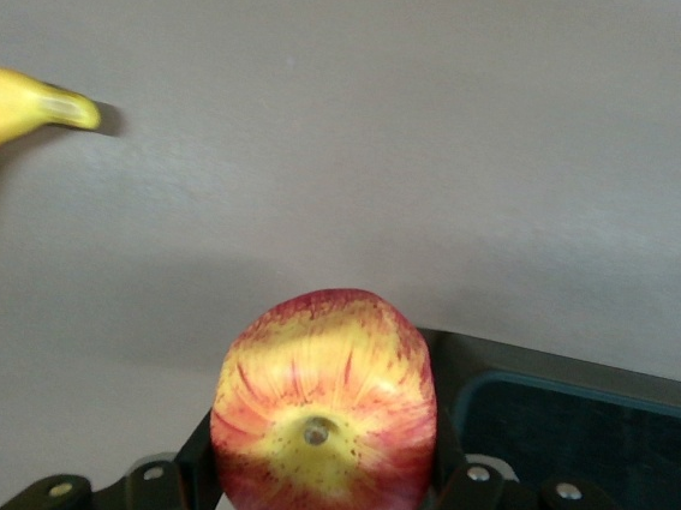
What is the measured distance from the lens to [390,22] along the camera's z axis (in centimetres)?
26.8

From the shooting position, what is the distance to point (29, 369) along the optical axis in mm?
291

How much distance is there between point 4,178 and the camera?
0.926ft

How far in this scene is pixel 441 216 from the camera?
0.907ft

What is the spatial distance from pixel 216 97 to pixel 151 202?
0.07 meters

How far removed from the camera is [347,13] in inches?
10.58

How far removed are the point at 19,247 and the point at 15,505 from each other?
0.753 ft

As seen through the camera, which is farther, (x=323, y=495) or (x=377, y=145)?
(x=377, y=145)

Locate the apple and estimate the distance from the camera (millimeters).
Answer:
[324, 421], 121 millimeters

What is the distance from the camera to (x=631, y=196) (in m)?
0.27

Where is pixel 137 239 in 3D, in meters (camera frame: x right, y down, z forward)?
(-0.121, -0.009, 0.283)

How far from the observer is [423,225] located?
0.28m

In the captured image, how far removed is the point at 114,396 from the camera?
0.29 meters

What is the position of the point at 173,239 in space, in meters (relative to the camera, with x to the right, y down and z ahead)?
(-0.100, -0.009, 0.282)

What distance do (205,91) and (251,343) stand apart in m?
0.20

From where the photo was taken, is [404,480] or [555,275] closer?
[404,480]

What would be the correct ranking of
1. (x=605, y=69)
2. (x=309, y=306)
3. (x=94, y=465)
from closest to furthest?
(x=309, y=306)
(x=605, y=69)
(x=94, y=465)

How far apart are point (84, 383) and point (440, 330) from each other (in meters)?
0.22
